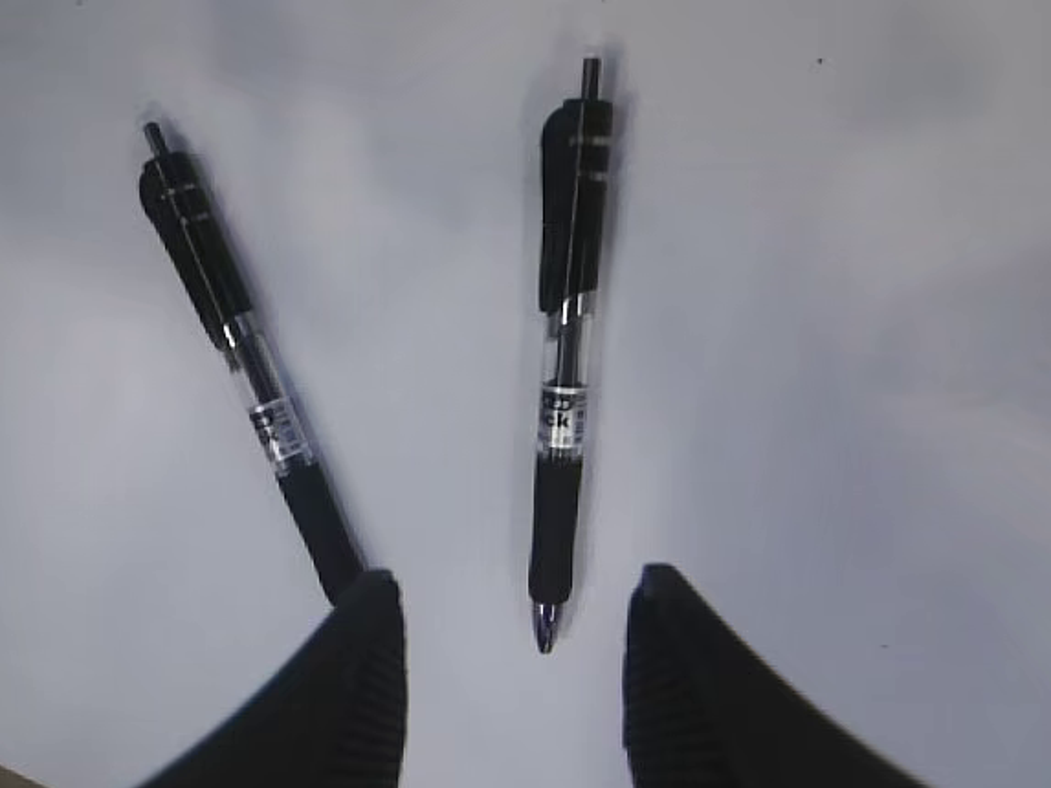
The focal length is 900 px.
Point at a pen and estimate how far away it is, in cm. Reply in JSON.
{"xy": [576, 132], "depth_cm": 20.4}
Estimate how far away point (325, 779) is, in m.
0.076
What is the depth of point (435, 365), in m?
0.233
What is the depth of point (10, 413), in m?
0.263
